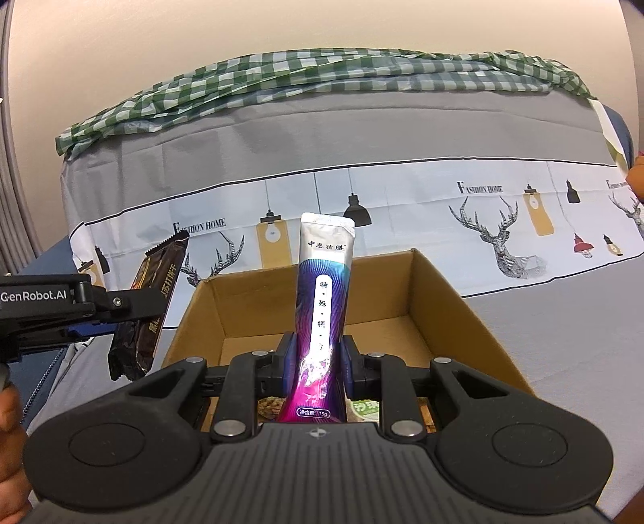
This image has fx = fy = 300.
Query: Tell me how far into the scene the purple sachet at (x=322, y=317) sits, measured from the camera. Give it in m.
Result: Around 0.128 metres.
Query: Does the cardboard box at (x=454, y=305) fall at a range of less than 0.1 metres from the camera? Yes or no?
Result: No.
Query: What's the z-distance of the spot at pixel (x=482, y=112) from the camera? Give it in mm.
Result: Around 583 millimetres.
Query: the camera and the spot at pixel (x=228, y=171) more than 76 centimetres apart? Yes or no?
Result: No.
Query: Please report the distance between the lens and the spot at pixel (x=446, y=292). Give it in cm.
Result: Around 29.8 centimetres.
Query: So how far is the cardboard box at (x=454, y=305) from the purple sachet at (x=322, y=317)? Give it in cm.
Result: Around 20.6 centimetres.
